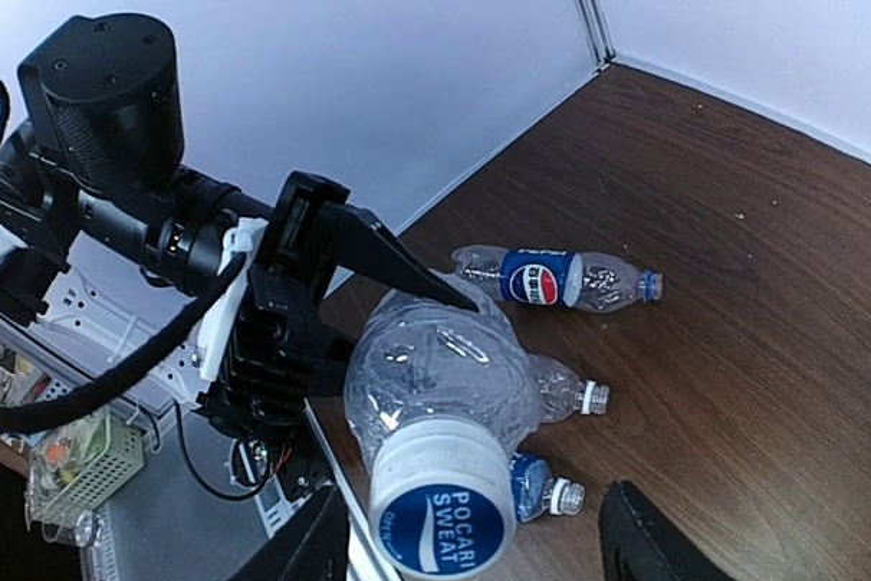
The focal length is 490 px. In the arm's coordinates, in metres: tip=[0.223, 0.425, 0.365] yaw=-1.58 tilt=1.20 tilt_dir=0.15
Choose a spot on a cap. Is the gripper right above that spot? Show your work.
Cap: pixel (441, 504)
Spot straight below the gripper: (474, 511)
Offset right in the picture ≈ -0.002 m
Offset up in the picture ≈ 0.000 m
Picture right, in the arm's axes = (cos(yaw), sin(yaw)) = (cos(-1.58), sin(-1.58)) = (-0.009, -1.000)
Picture up, in the arm's axes = (-sin(yaw), cos(yaw)) = (1.000, -0.009)
Move = offset right · picture right + offset up · picture up = -0.002 · (-0.009, -1.000) + 0.000 · (1.000, -0.009) = (0.000, 0.002) m
New position = tip + move = (0.223, 0.425) + (0.000, 0.002) = (0.223, 0.427) m
Length of the move = √(0.000² + 0.002²) = 0.002 m
Lined up (within 0.02 m)? 0.002 < 0.02, so yes
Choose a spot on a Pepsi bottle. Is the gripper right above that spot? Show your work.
Pepsi bottle: pixel (595, 282)
Spot straight below the gripper: (474, 511)
Offset right in the picture ≈ 0.014 m
Offset up in the picture ≈ 0.281 m
Picture right, in the arm's axes = (cos(yaw), sin(yaw)) = (cos(-1.58), sin(-1.58)) = (-0.009, -1.000)
Picture up, in the arm's axes = (-sin(yaw), cos(yaw)) = (1.000, -0.009)
Move = offset right · picture right + offset up · picture up = 0.014 · (-0.009, -1.000) + 0.281 · (1.000, -0.009) = (0.281, -0.017) m
New position = tip + move = (0.223, 0.425) + (0.281, -0.017) = (0.504, 0.408) m
Length of the move = √(0.281² + (-0.017)²) = 0.282 m
Lined up (within 0.02 m)? 0.282 ≥ 0.02, so no
